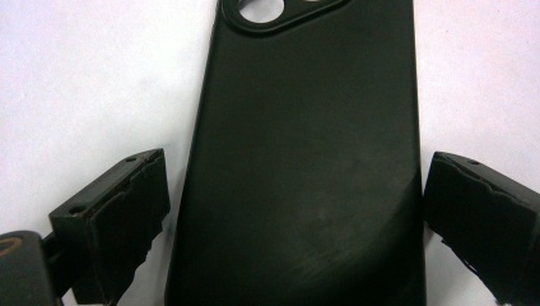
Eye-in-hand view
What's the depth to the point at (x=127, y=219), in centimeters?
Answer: The depth is 6.9 cm.
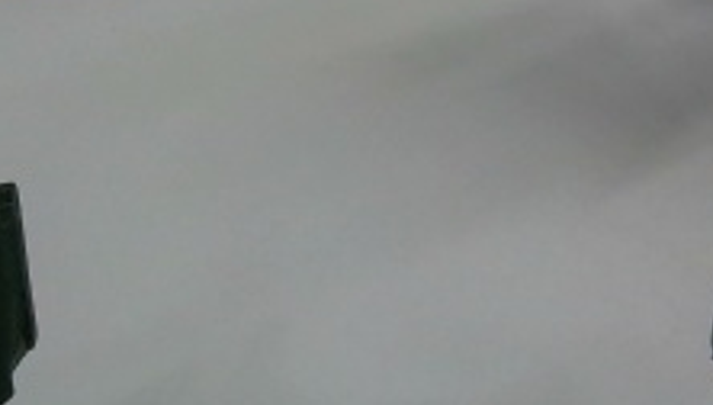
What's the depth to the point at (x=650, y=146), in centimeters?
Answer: The depth is 28.2 cm.
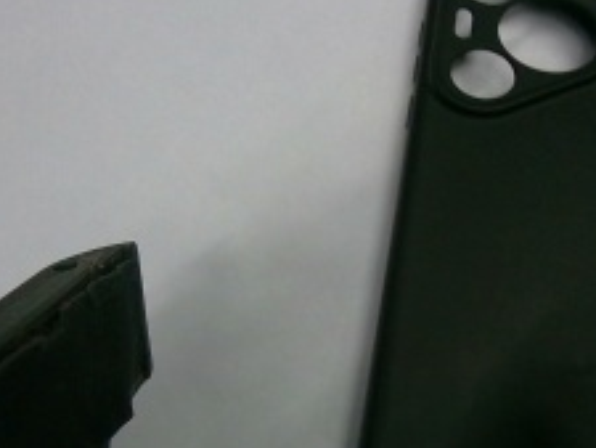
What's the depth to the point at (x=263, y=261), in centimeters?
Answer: The depth is 15.1 cm.
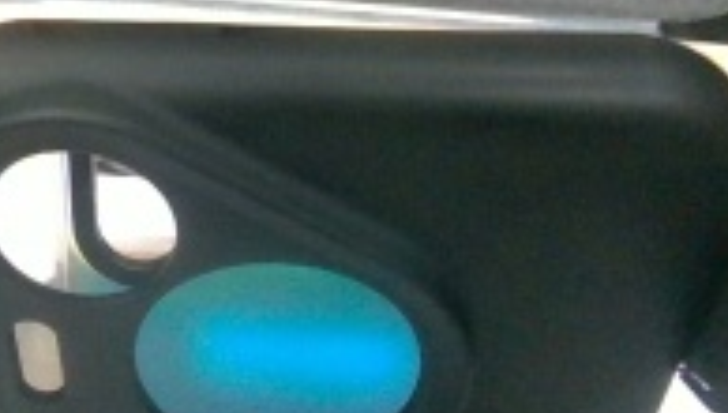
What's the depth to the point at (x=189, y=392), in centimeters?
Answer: The depth is 8.7 cm.
